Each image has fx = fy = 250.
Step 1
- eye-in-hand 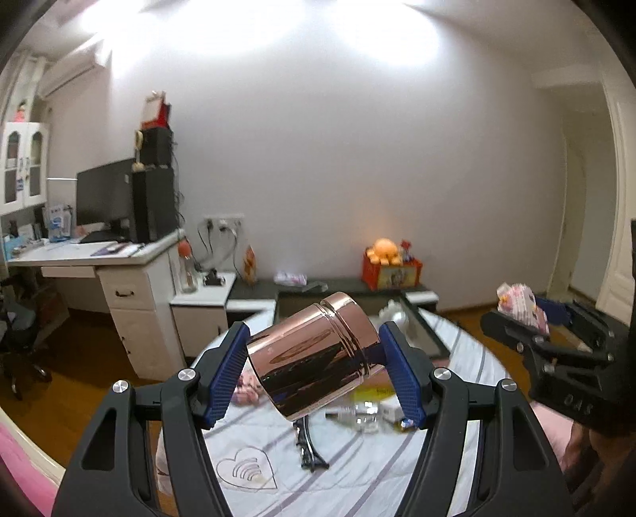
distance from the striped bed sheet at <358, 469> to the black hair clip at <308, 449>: 62 mm.
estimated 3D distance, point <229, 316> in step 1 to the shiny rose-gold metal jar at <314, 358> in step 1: 1126 mm.
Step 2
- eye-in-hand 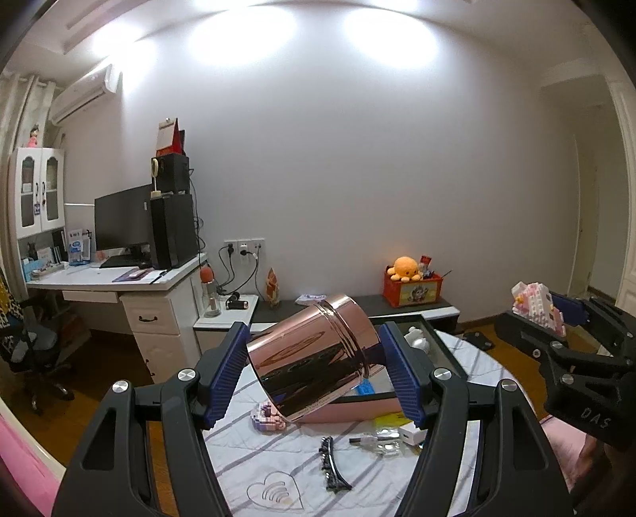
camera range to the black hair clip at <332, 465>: 225 mm.
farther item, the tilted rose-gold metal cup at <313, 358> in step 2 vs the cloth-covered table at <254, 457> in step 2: The cloth-covered table.
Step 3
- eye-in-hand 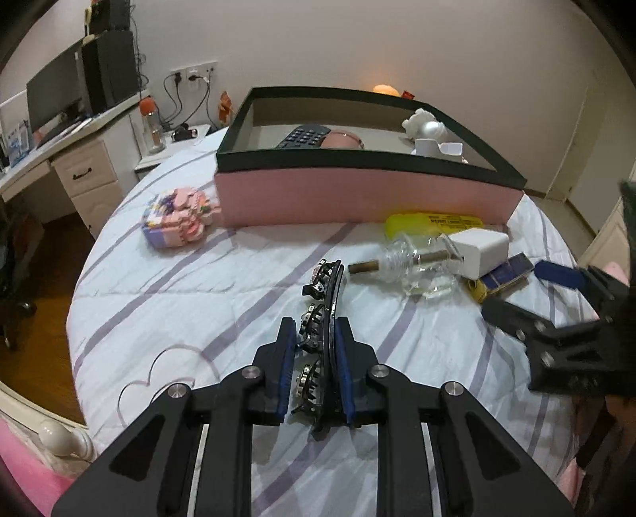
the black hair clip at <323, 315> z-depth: 113 mm.
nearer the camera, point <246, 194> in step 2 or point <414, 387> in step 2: Point <414, 387> in step 2.
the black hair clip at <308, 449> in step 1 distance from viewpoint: 216 mm.
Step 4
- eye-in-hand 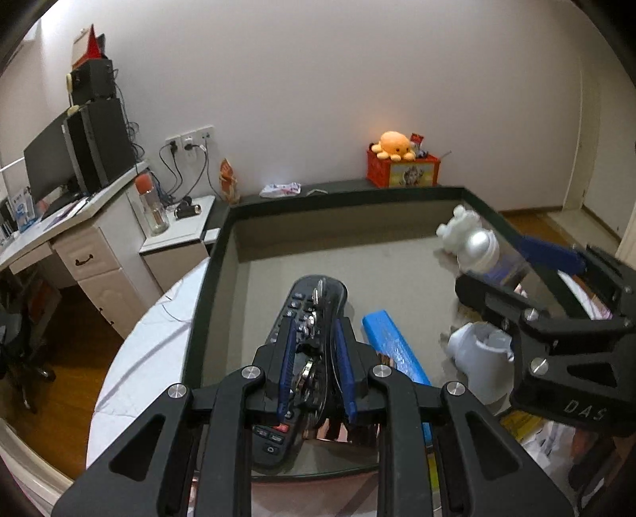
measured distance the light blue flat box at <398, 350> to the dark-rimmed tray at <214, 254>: 149 mm.
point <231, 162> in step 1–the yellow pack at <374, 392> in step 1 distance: 1290 mm.
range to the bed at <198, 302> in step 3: 126 mm.
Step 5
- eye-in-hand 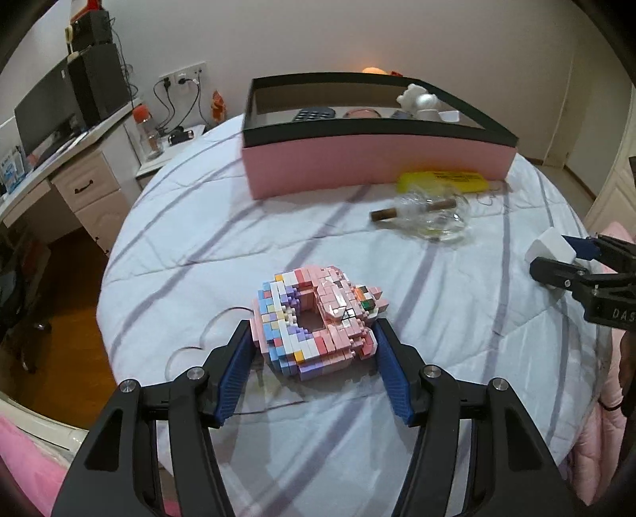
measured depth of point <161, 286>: 133 mm.
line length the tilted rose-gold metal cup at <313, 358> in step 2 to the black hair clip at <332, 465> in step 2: 257 mm.
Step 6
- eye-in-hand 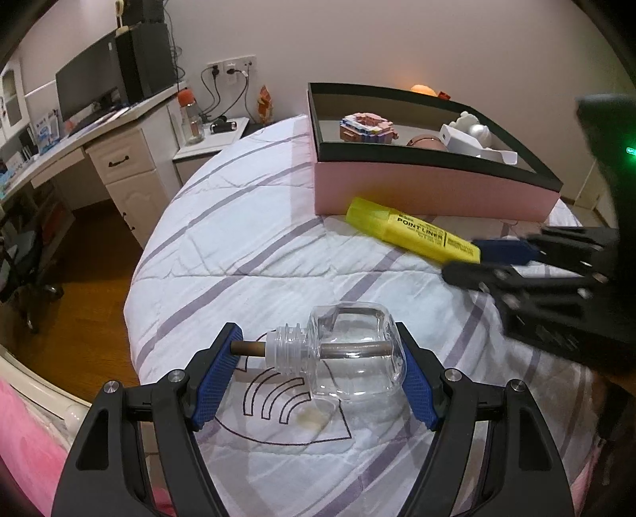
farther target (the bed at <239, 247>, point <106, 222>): Point <106, 222>.
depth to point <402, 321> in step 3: 126 mm.
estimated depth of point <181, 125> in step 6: 837 mm.
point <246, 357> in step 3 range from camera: 109 mm.
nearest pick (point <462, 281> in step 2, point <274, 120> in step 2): Point <274, 120> in step 2.
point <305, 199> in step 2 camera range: 1340 mm.
